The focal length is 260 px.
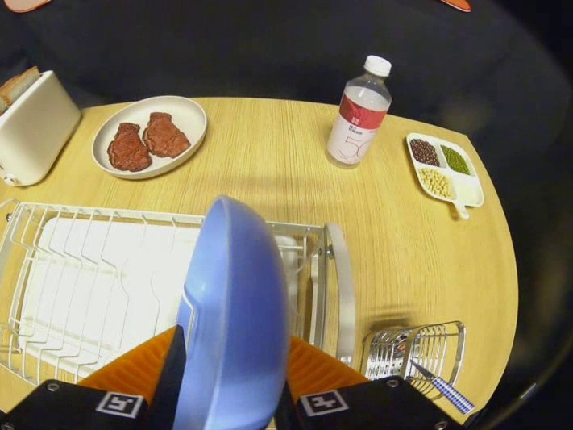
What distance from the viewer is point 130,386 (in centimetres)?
6.4

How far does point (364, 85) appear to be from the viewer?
265 millimetres

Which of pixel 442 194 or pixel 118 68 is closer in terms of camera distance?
pixel 442 194

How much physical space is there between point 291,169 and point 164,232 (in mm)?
201

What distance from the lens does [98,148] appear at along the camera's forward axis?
0.33m

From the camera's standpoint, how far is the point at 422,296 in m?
0.30

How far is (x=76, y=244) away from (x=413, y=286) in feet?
1.49

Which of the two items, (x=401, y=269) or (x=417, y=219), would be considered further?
(x=417, y=219)

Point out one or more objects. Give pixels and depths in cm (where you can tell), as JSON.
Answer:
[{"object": "blue plate", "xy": [233, 327]}, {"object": "dish rack", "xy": [61, 285], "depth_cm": 24.2}, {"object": "basket", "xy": [415, 350]}]

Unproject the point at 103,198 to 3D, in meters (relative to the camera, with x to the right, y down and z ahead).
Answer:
(-0.261, -0.031, 0.315)

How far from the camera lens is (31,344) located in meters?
0.19

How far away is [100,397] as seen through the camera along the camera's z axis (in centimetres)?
4.8

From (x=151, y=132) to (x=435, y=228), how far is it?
0.47 m

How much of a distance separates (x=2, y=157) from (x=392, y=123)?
685mm

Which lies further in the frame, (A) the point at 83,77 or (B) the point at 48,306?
(A) the point at 83,77

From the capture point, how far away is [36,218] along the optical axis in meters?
0.27

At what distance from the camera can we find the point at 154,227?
29.8 centimetres

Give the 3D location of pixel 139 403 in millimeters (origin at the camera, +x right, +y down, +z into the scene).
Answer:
(-40, 68, 51)
